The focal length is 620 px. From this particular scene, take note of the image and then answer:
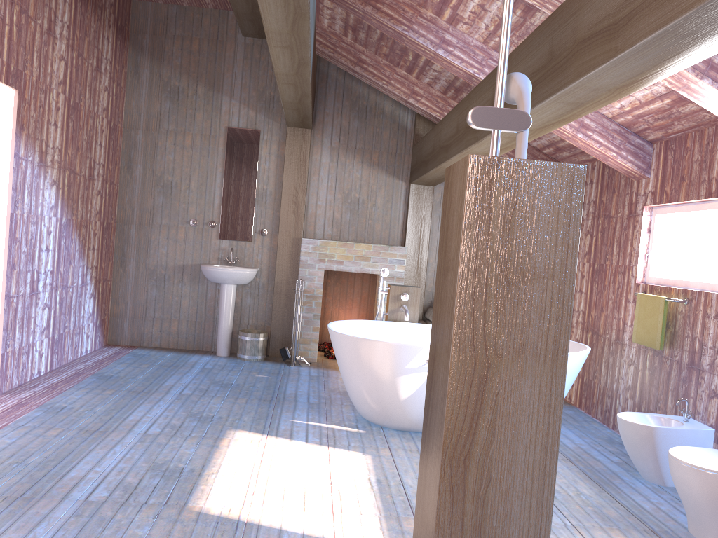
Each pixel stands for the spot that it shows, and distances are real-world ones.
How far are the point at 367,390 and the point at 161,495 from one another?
5.47 ft

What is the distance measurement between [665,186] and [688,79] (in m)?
1.45

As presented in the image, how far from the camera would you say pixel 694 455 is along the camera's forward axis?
3.00m

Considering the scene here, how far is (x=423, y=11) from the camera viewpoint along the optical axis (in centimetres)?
449

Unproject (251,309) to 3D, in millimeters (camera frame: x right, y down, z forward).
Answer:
(-1163, 443, 6722)

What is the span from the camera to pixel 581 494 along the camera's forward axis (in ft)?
11.3

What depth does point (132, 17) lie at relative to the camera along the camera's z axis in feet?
21.4

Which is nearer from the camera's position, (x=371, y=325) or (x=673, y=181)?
(x=673, y=181)

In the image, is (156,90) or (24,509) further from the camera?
(156,90)

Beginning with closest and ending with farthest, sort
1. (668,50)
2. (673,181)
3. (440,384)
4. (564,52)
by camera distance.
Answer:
(440,384) → (668,50) → (564,52) → (673,181)

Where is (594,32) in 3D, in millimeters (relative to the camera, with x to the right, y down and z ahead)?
(879, -881, 2316)

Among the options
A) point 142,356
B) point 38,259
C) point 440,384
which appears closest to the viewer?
point 440,384

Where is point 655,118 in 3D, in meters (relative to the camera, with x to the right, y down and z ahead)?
(2.01, -1.03, 4.22)

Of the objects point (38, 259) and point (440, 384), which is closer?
point (440, 384)

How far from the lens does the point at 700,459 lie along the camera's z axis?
295 cm

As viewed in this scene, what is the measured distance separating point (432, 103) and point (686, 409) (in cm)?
359

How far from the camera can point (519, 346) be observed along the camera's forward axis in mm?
1337

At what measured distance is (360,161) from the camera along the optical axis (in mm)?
6740

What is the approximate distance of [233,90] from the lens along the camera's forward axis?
661 centimetres

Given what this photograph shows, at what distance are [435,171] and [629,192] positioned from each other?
1.59 metres

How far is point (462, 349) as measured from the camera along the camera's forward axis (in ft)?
4.36

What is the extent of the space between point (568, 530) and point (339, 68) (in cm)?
519

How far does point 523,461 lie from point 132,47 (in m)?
6.46
